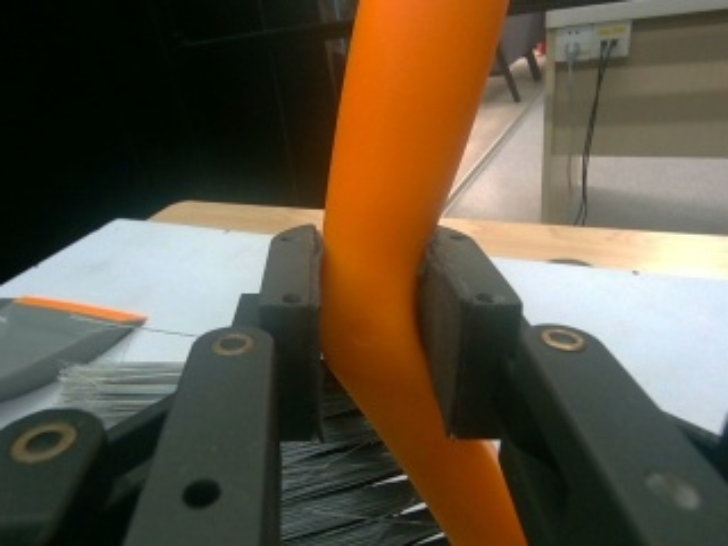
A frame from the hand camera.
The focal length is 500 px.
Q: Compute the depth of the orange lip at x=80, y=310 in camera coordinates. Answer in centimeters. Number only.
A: 44.2
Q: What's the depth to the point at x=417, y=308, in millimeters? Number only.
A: 96
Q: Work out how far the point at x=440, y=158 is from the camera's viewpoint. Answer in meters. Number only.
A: 0.085
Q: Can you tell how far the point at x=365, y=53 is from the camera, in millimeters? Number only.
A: 82
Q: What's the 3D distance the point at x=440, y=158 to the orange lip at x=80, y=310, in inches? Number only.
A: 17.9
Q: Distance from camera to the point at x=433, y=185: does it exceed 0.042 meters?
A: yep
